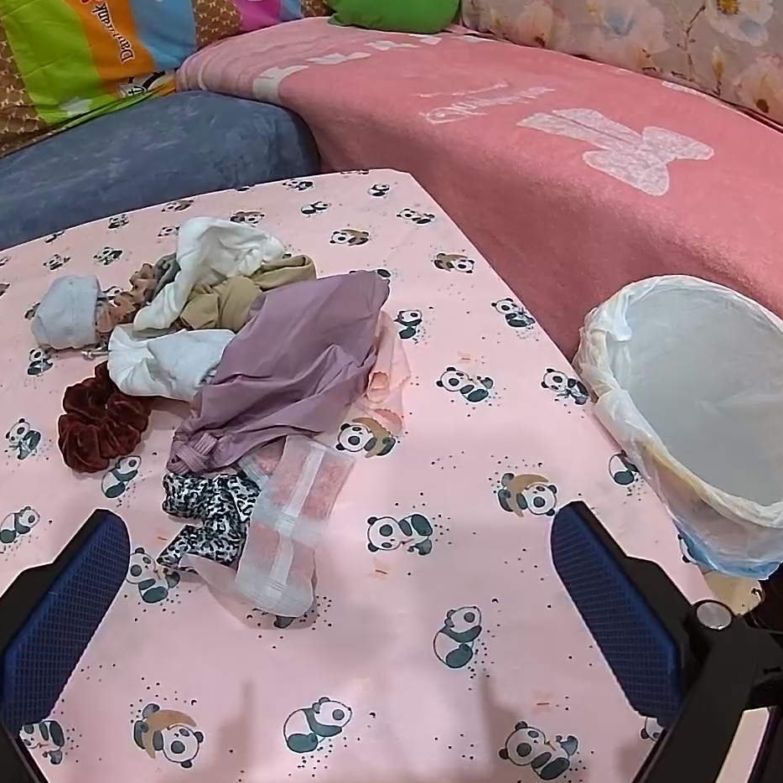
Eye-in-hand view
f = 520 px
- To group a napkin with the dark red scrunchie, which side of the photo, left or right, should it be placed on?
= left
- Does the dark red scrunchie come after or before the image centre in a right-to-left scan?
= after
